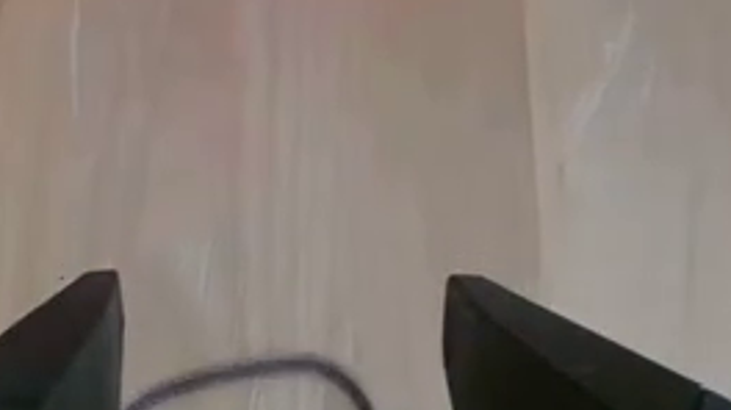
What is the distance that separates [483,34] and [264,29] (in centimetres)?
5.7

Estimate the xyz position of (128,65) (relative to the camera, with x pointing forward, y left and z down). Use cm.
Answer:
(22.8, 6.2, -3.7)

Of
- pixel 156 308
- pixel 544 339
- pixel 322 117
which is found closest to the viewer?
pixel 544 339

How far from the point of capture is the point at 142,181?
0.701 ft

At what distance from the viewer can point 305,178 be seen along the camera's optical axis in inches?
8.59

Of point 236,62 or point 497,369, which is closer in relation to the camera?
point 497,369

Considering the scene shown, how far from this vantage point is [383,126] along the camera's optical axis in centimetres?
22.7

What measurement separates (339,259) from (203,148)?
0.143 ft

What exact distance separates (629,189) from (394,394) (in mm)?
76

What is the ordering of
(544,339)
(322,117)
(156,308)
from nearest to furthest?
(544,339) → (156,308) → (322,117)

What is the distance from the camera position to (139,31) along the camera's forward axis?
233 millimetres

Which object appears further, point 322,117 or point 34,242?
point 322,117

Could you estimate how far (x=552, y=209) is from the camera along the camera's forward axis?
22.1 cm

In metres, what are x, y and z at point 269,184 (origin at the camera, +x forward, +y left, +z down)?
(0.217, 0.023, -0.005)

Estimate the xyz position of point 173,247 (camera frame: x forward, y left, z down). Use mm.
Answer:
(207, 45, 10)

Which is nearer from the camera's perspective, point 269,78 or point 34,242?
point 34,242

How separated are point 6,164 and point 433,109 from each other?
0.11 m

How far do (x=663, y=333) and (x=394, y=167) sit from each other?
6.9 centimetres

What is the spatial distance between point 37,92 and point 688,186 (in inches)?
6.33

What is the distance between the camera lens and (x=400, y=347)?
0.664 feet

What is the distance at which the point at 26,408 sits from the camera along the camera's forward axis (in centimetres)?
6.8

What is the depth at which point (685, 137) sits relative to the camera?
23.3cm

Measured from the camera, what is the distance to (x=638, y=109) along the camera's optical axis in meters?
0.23
